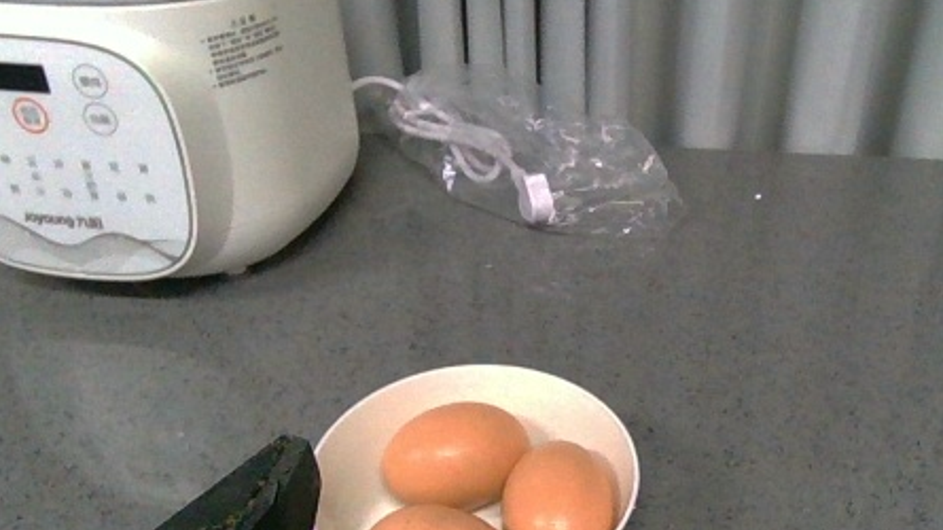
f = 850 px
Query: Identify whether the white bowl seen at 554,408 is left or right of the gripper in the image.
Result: left
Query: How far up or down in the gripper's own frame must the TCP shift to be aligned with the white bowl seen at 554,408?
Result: Down by 15.1 centimetres
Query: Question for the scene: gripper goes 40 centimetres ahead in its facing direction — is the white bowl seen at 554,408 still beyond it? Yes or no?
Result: No
